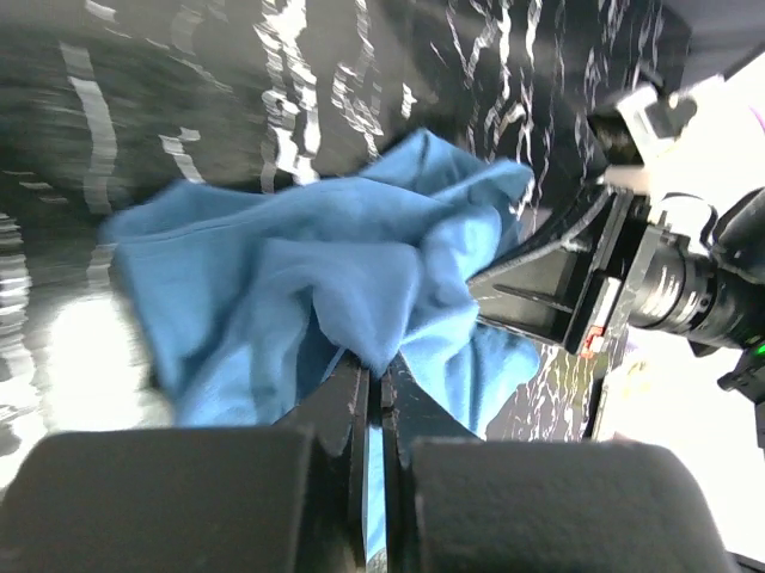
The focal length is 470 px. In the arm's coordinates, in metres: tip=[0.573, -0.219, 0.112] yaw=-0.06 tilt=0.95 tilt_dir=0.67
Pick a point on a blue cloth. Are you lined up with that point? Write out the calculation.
Blue cloth: at (254, 287)
Going straight down, the gripper lands at: (316, 325)
Gap right in the picture ≈ -0.004 m
Gap up in the picture ≈ 0.008 m
Picture right, in the arm's axes = (cos(yaw), sin(yaw)) = (cos(-0.06), sin(-0.06)) = (0.998, -0.060)
Picture up, in the arm's axes = (-sin(yaw), cos(yaw)) = (0.060, 0.998)
Move = gap right * picture right + gap up * picture up = -0.004 * (0.998, -0.060) + 0.008 * (0.060, 0.998) = (-0.004, 0.008) m
Target = tip + move = (0.573, -0.219) + (-0.004, 0.008) = (0.569, -0.211) m
Length of the move = sqrt((-0.004)^2 + 0.008^2) = 0.009 m
Lined up (within 0.02 m)? 0.009 < 0.02, so yes
